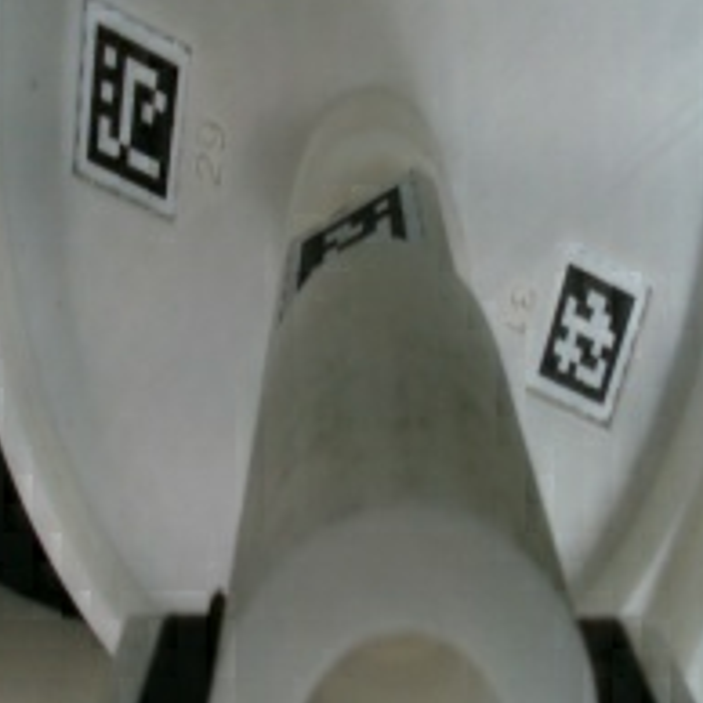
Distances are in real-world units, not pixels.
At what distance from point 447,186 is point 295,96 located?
0.131ft

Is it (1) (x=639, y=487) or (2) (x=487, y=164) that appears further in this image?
(1) (x=639, y=487)

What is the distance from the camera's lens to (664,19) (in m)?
0.14

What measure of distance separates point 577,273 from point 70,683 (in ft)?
0.53

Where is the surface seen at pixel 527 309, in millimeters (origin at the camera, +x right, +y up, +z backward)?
(48, 6, -156)

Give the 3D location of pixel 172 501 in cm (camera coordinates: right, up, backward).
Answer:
(-5.3, -2.5, -16.9)

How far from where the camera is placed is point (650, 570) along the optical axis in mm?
162

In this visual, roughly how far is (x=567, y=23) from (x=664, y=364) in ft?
0.20

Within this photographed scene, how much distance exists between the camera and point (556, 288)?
0.506 ft

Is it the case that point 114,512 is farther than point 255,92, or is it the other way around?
point 114,512

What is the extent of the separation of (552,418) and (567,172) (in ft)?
0.13

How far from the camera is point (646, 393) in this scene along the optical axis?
0.528 feet

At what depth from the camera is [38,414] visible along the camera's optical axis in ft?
0.51

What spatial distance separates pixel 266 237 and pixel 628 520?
0.12 metres

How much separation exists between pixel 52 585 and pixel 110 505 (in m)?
0.03

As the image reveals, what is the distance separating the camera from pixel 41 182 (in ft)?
0.48

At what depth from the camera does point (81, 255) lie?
152 millimetres

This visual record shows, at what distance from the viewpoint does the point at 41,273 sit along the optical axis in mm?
151

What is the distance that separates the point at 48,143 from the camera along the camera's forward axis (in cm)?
14.4

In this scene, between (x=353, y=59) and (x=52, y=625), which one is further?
(x=52, y=625)

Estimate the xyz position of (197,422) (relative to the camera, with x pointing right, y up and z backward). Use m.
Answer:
(-0.044, -0.011, -0.163)
